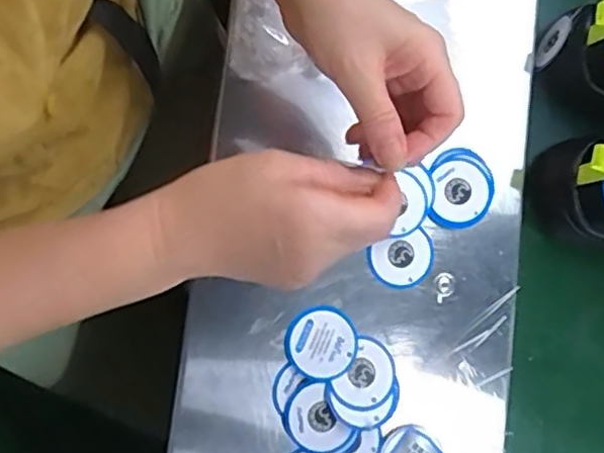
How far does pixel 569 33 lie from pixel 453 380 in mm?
282

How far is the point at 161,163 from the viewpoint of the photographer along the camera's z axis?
0.571 meters

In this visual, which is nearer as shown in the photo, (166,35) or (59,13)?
(59,13)

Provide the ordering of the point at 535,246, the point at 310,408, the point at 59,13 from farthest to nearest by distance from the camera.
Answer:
1. the point at 535,246
2. the point at 310,408
3. the point at 59,13

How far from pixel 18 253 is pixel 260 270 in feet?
0.384

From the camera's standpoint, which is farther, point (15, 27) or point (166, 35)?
point (166, 35)

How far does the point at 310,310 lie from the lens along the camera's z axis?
18.48 inches

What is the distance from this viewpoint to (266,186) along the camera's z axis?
31.8 cm

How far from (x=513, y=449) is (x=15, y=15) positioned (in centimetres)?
45.5

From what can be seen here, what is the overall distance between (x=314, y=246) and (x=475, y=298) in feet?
0.717

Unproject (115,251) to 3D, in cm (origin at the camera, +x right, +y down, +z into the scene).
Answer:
(-9.1, 1.2, 32.9)

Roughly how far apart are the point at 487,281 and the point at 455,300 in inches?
1.13

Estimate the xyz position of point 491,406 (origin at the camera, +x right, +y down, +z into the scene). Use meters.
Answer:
(0.140, 0.132, 0.494)

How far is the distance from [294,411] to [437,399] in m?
0.106

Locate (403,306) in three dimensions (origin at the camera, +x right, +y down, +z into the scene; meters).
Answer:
(0.074, 0.058, 0.485)

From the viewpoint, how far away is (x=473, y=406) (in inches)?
19.40

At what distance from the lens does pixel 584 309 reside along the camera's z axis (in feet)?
1.751

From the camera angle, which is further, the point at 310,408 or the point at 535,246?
the point at 535,246

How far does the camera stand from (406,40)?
334 millimetres

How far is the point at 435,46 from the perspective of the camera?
339 millimetres

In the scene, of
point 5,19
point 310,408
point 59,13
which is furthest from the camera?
point 310,408

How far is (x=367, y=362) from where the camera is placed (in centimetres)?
47.3

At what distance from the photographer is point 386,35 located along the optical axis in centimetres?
32.7
